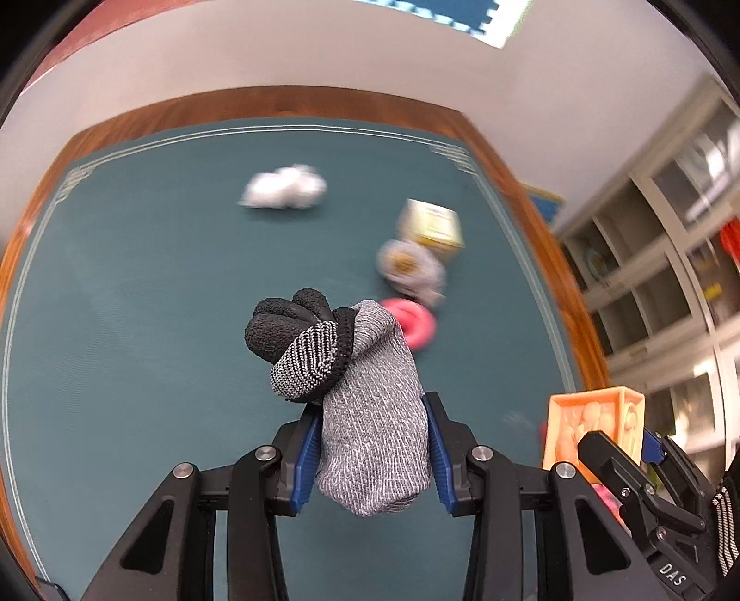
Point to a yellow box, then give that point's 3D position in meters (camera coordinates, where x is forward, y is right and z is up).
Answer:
(435, 227), at (0.265, 0.061, 0.096)

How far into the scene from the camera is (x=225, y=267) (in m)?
0.237

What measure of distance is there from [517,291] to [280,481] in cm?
34.8

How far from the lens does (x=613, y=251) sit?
3.297 ft

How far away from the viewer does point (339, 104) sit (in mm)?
412

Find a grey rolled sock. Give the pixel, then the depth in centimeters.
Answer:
[412, 268], 25.1 centimeters

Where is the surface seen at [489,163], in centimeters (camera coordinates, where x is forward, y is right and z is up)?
(46.3, 22.8, 31.8)

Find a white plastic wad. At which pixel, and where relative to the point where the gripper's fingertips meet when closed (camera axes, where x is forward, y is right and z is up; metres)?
[287, 190], offset (0.122, -0.086, 0.169)

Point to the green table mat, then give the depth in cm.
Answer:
[139,324], 19.3 cm

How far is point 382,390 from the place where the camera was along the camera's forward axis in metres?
0.096

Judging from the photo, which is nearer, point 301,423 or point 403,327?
point 301,423

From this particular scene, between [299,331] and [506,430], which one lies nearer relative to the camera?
[299,331]

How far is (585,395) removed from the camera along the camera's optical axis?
13.0 centimetres

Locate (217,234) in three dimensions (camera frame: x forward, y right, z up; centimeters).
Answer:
(24.8, -15.9, 9.2)

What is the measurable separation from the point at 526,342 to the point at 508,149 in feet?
2.446

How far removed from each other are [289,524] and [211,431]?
0.309 ft

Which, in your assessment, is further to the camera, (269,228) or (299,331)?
(269,228)

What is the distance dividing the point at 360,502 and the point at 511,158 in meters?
1.009

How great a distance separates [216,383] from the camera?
7.87 inches

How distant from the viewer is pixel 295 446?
0.081 m

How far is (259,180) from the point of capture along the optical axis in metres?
0.252
